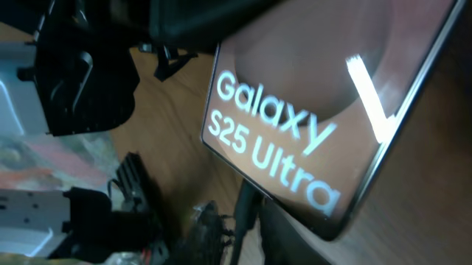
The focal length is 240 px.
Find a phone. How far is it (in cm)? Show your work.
Position in the image: (320, 69)
Endpoints: (231, 36), (400, 123)
Apparent size = √((400 − 231)² + (123 − 36)²) = 190 px
Actual size ≈ 6.2 cm
Distance = focal length × actual size / apparent size = 240 × 6.2 / 190 = 7.8 cm
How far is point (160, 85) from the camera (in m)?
0.608
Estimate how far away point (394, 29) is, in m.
0.061
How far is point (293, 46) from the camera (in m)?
0.077
